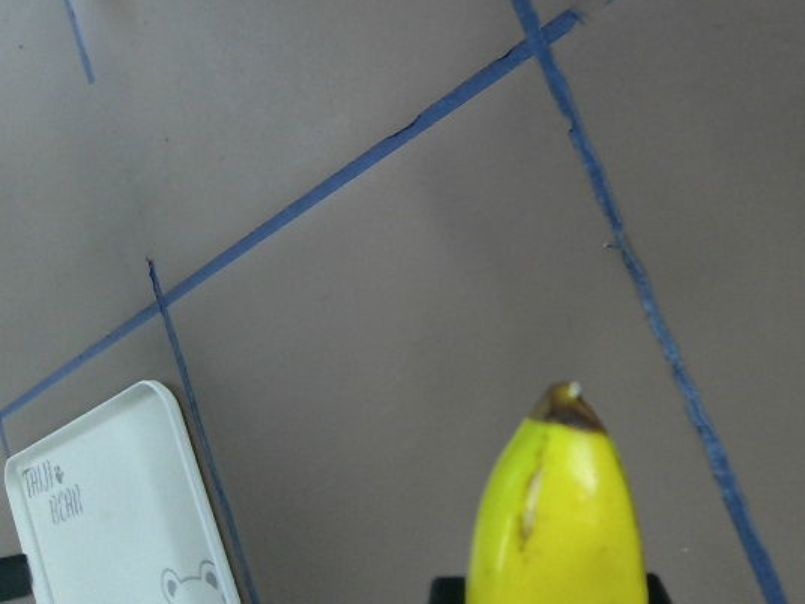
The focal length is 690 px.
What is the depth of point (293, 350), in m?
0.484
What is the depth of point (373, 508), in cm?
45.3
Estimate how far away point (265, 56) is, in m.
0.472
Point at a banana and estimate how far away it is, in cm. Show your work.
Position in the image: (556, 528)
Edge pixels: (484, 492), (628, 492)
Size in pixels = 628 - 484 = 144 px
Physical size: about 2.8 cm
Depth = focal length * physical size / size in pixels = 690 * 2.8 / 144 = 13.4 cm
